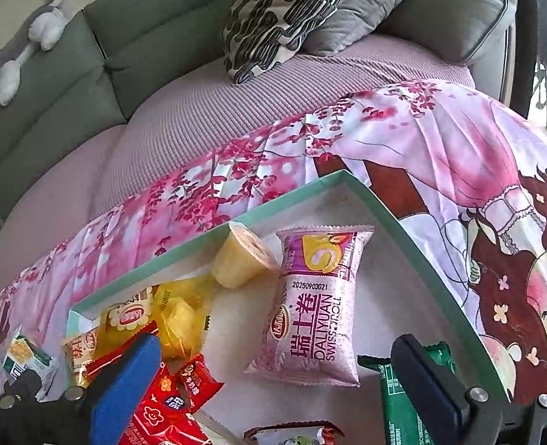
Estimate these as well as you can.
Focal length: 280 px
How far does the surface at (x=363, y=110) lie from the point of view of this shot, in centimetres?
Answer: 30.6 centimetres
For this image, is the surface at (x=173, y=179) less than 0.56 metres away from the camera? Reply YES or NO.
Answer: YES
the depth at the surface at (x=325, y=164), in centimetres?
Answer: 26.4 centimetres
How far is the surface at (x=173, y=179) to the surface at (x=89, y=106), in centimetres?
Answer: 72.1 centimetres
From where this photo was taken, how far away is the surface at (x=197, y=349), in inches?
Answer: 6.1 inches
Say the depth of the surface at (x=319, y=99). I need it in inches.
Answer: 14.4 inches
